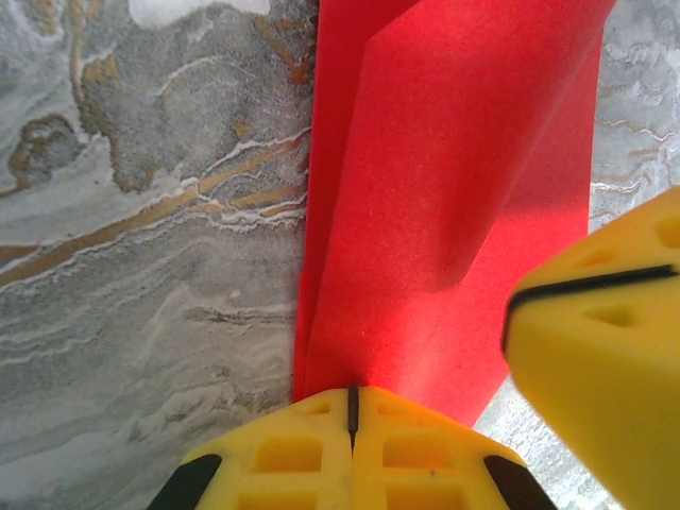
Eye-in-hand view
Q1. Compute the depth of the surface at column 571, row 398 in camera coordinates.
A1. The depth of the surface at column 571, row 398 is 58 millimeters.

Q2. Which is closer to the camera if you compare the surface at column 142, row 256 and the surface at column 473, row 248?
A2. From the camera's viewpoint, the closer of the surface at column 142, row 256 and the surface at column 473, row 248 is the surface at column 142, row 256.

Q3. What's the distance from my viewpoint to the paper plane located at column 447, row 214?
A3. In this image, the depth of the paper plane located at column 447, row 214 is roughly 90 millimeters.

Q4. If you measured from the camera, how much farther would the surface at column 452, row 334 be than the surface at column 281, row 448?
A4. Along the optical axis, the surface at column 452, row 334 lies beyond the surface at column 281, row 448 by 34 millimeters.

Q5. How far away from the viewer does the surface at column 293, row 325 sit?
A5. From where the picture was taken, the surface at column 293, row 325 is about 83 millimeters away.

Q6. i need the depth for the surface at column 457, row 45
A6. The depth of the surface at column 457, row 45 is 80 millimeters.

Q7. Judging from the image, how far is the surface at column 281, row 448 from the paper plane located at column 447, row 214?
A7. The actual distance between the surface at column 281, row 448 and the paper plane located at column 447, row 214 is close to 57 millimeters.

Q8. Next, the distance between the surface at column 452, row 334 and the surface at column 142, row 256.
A8. The estimated distance from the surface at column 142, row 256 to the surface at column 452, row 334 is 74 millimeters.

